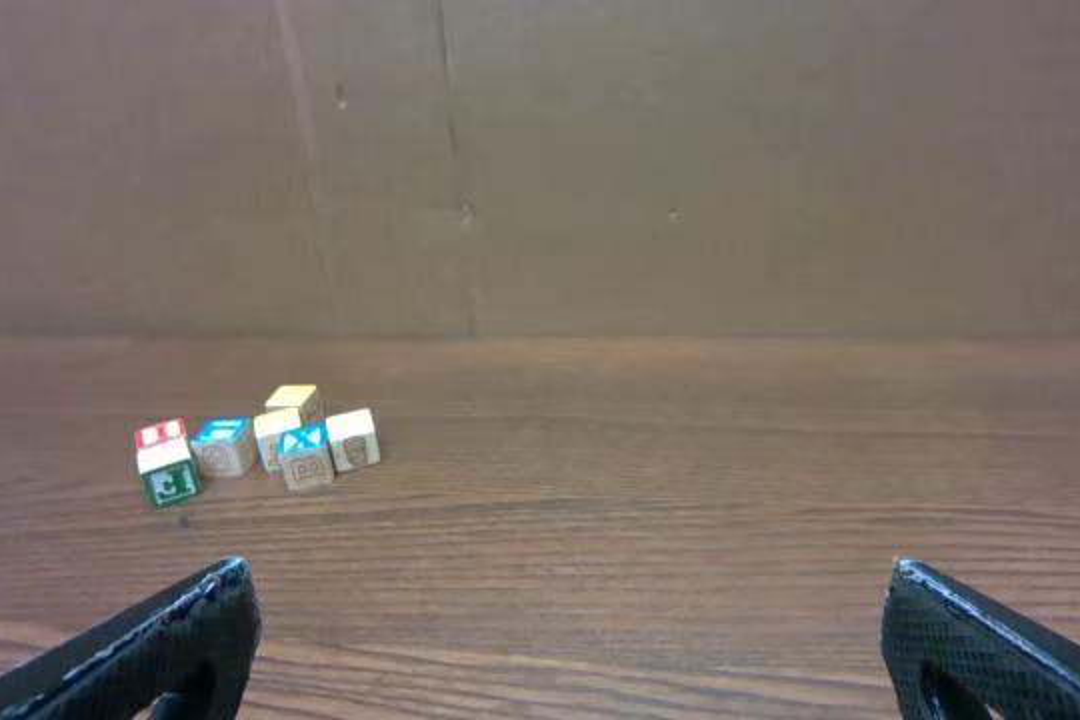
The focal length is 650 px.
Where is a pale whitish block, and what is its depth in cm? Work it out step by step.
Position in the image: (353, 429)
Opposite edges: (347, 412), (358, 467)
Span in the image = √((358 − 347)² + (467 − 412)²) = 56 px
True span ≈ 3.9 cm
Depth = focal length × true span ÷ span in the image = 650 × 3.9 ÷ 56 = 45.3 cm
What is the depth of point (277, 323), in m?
0.68
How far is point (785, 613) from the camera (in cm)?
31.9
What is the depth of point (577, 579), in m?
0.35
